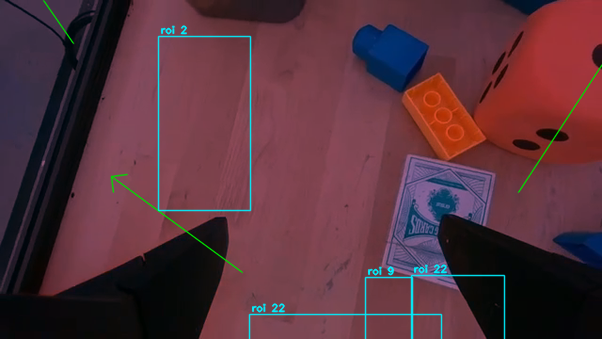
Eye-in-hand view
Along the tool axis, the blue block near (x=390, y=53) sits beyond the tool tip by 16.5 cm.
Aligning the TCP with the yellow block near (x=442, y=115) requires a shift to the right.
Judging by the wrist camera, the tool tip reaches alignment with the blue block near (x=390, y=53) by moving up.
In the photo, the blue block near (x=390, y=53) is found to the right of the gripper.
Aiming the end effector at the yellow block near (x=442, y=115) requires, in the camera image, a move up.
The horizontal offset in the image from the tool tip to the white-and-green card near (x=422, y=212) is 8.0 cm right.
